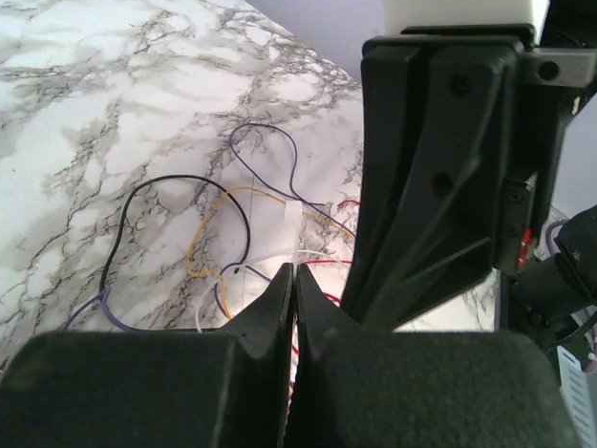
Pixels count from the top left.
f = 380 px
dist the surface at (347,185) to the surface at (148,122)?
It comes to 8.5 in.

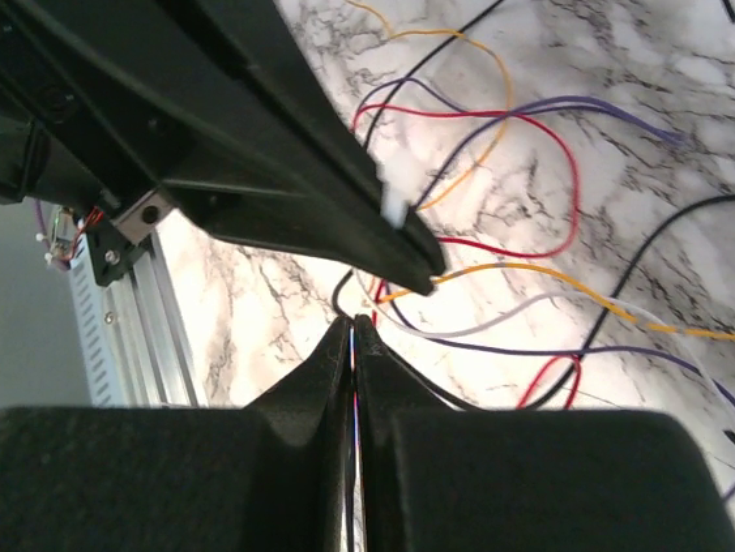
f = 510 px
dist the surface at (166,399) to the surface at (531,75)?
It comes to 12.4 in.

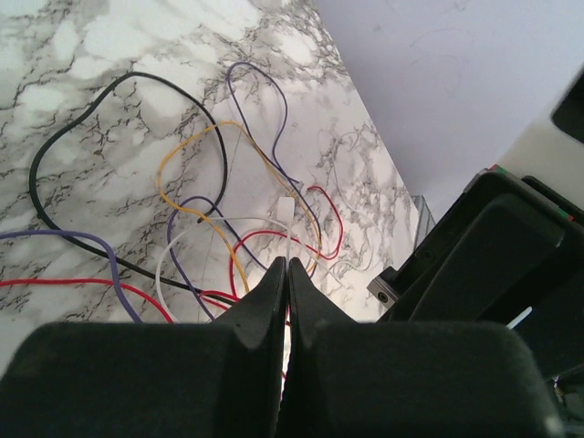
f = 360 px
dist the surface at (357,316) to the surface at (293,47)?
It comes to 12.8 in.

